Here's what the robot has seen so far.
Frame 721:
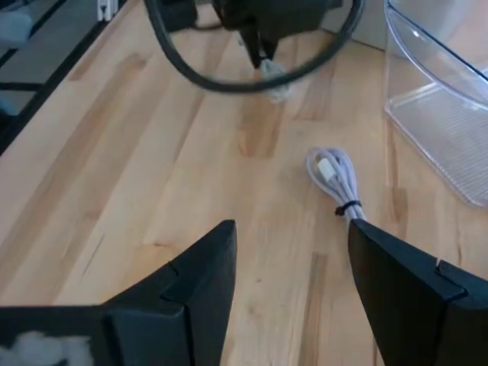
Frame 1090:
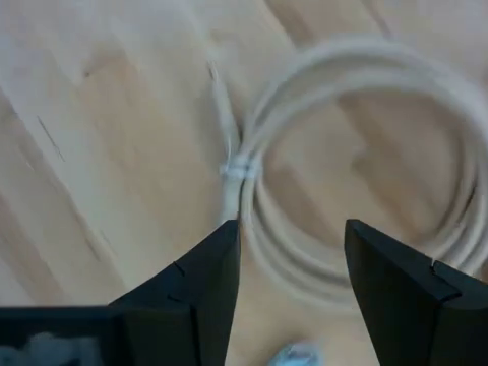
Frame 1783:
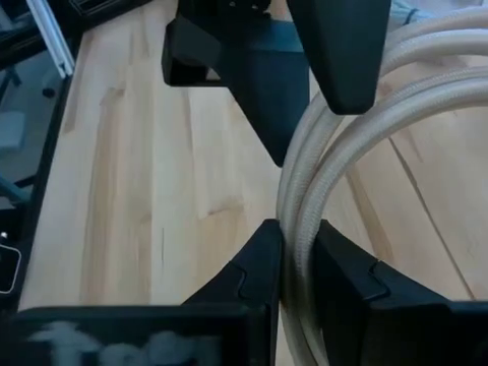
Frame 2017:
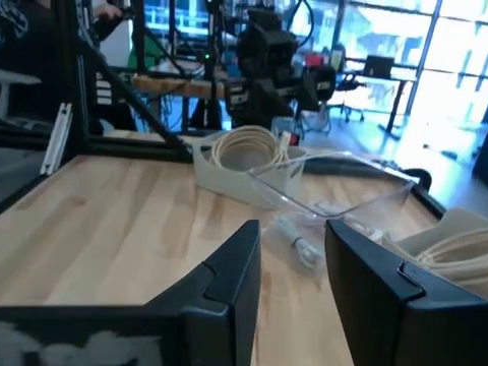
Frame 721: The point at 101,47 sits 0.44 metres from the camera.
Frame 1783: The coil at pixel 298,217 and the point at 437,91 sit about 0.05 metres from each other.
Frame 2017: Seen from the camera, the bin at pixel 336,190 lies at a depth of 0.68 metres.
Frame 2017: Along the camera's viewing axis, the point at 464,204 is 2.63 metres out.
